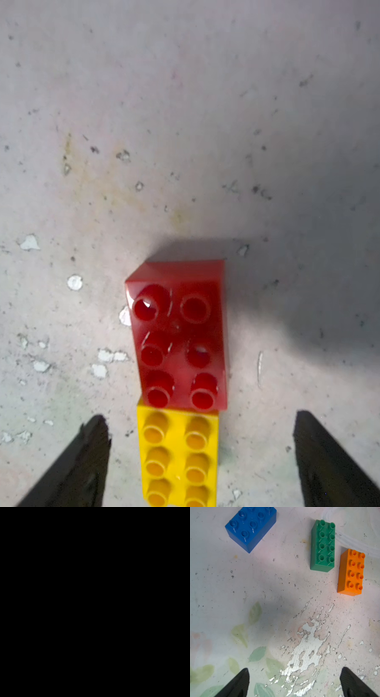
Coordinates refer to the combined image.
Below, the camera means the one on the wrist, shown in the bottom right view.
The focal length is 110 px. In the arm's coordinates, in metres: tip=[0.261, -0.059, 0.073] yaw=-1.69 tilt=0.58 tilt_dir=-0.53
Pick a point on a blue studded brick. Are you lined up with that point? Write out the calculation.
Blue studded brick: pixel (251, 528)
Where the gripper would land: (283, 647)
Offset right in the image: about -0.044 m
Offset up in the image: about 0.148 m
Image right, in the arm's axes = (cos(yaw), sin(yaw)) = (cos(-1.69), sin(-1.69)) = (-0.119, -0.993)
Image up, in the arm's axes = (-sin(yaw), cos(yaw)) = (0.993, -0.119)
Move = offset right * image right + offset up * image up = -0.044 * (-0.119, -0.993) + 0.148 * (0.993, -0.119) = (0.152, 0.026) m
Goal = tip + move = (0.261, -0.059) + (0.152, 0.026) = (0.413, -0.033) m
Length of the move = sqrt(0.152^2 + 0.026^2) = 0.154 m
Lined up (within 0.02 m)? 0.154 >= 0.02, so no
